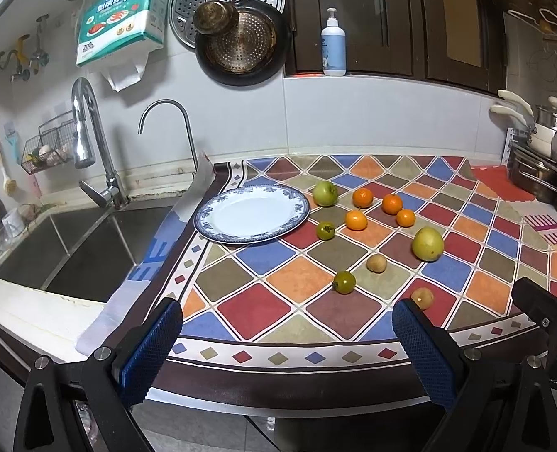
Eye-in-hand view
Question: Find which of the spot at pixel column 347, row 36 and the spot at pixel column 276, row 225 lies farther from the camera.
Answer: I'd go with the spot at pixel column 347, row 36.

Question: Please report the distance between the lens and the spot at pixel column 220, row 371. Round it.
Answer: That's 0.23 metres.

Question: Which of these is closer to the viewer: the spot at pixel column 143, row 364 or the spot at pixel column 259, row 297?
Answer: The spot at pixel column 143, row 364, by the look of it.

